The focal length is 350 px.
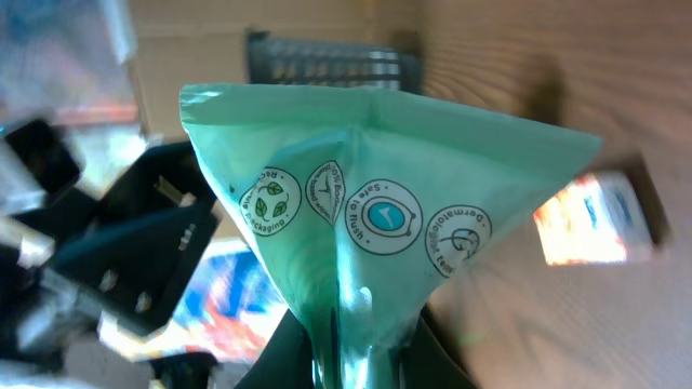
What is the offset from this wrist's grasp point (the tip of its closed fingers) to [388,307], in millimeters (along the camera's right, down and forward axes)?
(9, -12, -26)

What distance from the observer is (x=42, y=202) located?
193mm

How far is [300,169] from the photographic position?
7.2 centimetres

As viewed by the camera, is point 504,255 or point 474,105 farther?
point 474,105

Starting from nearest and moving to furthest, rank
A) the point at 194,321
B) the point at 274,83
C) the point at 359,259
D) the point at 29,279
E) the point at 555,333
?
the point at 359,259, the point at 29,279, the point at 555,333, the point at 274,83, the point at 194,321

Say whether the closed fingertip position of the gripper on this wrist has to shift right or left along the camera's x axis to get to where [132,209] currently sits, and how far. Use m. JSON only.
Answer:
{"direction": "left", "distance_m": 0.139}

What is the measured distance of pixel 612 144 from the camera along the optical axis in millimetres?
247

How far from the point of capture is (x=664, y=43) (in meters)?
0.208

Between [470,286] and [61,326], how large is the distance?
0.436 metres

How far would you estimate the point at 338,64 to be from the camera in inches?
21.09

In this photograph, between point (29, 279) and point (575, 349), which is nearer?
point (29, 279)

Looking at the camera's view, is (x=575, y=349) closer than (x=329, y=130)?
No

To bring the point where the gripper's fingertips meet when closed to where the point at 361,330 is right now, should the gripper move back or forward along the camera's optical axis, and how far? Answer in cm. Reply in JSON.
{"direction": "back", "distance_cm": 2.7}

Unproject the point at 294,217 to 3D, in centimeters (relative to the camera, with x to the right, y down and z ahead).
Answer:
(-1.0, 0.5, 7.2)

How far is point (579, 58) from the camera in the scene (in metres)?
0.268

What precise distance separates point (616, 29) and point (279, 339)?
29.5cm

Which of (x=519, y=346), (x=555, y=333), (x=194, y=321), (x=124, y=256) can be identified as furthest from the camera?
(x=194, y=321)

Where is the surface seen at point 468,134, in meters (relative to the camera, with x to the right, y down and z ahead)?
(0.025, -0.012, 0.071)

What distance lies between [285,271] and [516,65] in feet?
1.161

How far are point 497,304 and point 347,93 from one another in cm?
40.9

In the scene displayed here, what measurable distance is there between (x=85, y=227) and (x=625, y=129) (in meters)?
0.358

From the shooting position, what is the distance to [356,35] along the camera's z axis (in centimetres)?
90.9

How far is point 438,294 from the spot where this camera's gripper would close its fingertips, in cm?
53.6

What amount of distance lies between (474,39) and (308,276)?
0.426 m

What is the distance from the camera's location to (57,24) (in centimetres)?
79.8

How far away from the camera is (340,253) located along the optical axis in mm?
71

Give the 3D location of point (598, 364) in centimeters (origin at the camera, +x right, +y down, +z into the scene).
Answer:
(20.1, 13.5, 27.4)
